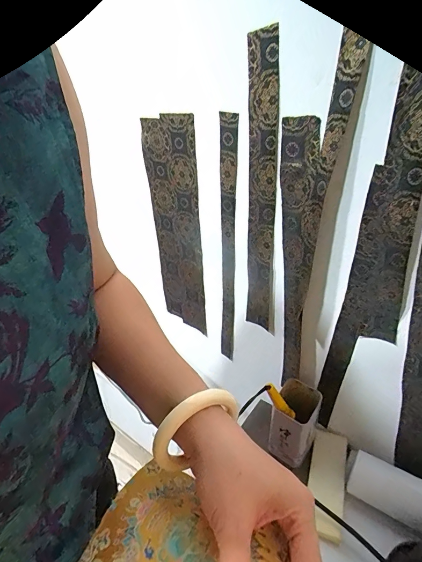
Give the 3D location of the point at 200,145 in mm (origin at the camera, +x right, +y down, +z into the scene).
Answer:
(-15, -199, 483)

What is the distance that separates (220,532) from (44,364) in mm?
156

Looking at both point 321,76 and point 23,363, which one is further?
point 321,76

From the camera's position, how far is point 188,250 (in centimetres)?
59.6

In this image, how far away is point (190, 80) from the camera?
0.46 meters

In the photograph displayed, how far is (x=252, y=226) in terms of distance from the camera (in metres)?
0.48

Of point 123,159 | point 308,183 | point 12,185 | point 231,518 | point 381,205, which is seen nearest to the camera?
point 12,185

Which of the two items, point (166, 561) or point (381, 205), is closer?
point (166, 561)

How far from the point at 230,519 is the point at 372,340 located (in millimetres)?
319

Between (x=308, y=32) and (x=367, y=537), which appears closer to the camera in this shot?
(x=308, y=32)

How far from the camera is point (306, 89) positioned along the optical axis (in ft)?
1.20

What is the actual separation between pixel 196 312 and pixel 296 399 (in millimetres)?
243

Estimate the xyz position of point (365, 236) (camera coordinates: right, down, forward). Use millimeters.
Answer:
(182, -53, 389)

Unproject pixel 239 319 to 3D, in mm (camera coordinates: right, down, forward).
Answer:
(51, 70, 596)

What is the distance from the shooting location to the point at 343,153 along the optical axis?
0.35 metres

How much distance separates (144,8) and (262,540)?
24.73 inches

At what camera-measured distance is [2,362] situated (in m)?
0.17

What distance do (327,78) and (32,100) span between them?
299mm

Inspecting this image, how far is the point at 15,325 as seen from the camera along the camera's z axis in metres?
0.17

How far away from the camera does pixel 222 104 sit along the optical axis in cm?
43.4

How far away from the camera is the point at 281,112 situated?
39.1cm

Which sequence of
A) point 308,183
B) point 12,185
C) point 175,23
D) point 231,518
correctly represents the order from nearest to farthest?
1. point 12,185
2. point 231,518
3. point 308,183
4. point 175,23

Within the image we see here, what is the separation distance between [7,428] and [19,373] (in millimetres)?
27
